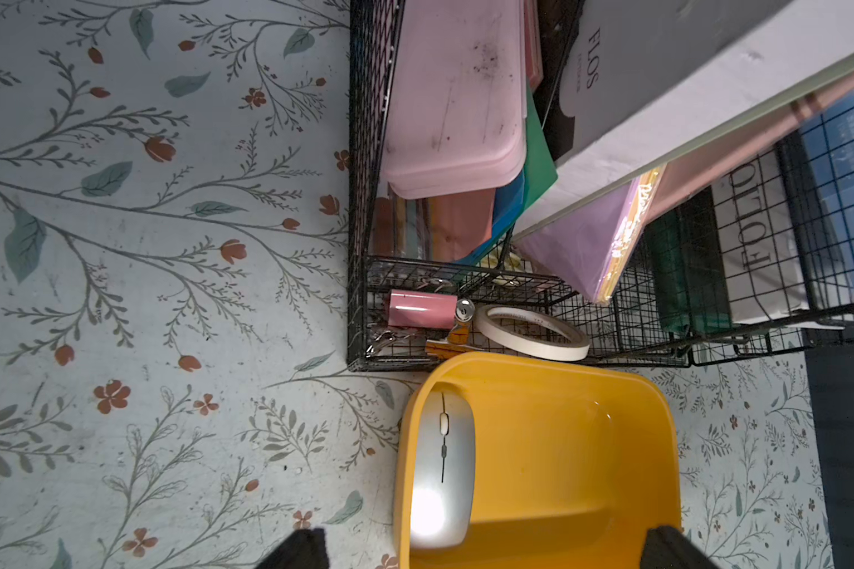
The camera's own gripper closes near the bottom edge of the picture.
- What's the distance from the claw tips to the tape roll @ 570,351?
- 0.191 m
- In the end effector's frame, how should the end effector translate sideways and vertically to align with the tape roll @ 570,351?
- 0.066 m right, 0.045 m down
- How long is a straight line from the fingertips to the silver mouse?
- 0.178 m
